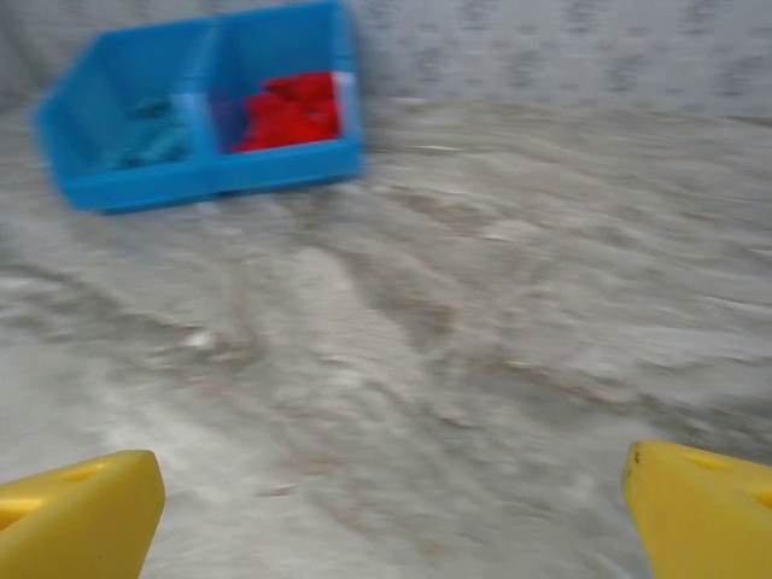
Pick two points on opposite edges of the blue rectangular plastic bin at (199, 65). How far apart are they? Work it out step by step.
True size ≈ 31.1 cm
Opposite edges: (35, 134), (356, 86)
Size in pixels = sqrt((356 - 35)^2 + (134 - 86)^2) = 325 px
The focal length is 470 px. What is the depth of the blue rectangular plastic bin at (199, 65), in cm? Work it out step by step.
Distance = focal length * true size / size in pixels = 470 * 31.1 / 325 = 45.0 cm
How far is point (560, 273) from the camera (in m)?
0.398
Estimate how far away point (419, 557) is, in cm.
26.8
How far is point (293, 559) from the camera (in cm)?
27.4
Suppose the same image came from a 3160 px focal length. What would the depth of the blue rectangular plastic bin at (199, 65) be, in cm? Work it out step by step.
Distance = focal length * true size / size in pixels = 3160 * 31.1 / 325 = 302.4 cm
